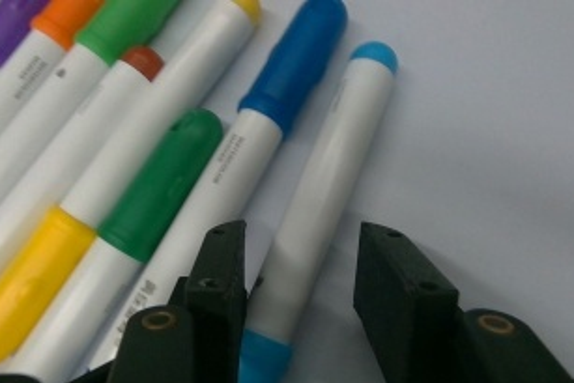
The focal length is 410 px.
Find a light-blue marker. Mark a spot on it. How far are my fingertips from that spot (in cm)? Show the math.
Where the fingertips would meet: pixel (293, 248), depth ~ 11.2 cm
Light-blue marker: pixel (315, 204), depth ~ 11.1 cm
Forward = object depth - fingertip depth = 11.1 - 11.2 = -0.1 cm
Right of the fingertips ~ 0.6 cm
Down from the fingertips ~ -1.2 cm
Total distance = sqrt(forward**2 + right**2 + down**2) = sqrt((-0.1)**2 + 0.6**2 + (-1.2)**2) = 1.3 cm
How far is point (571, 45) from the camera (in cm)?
12.4
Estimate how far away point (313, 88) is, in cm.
13.2
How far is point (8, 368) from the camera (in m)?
0.11
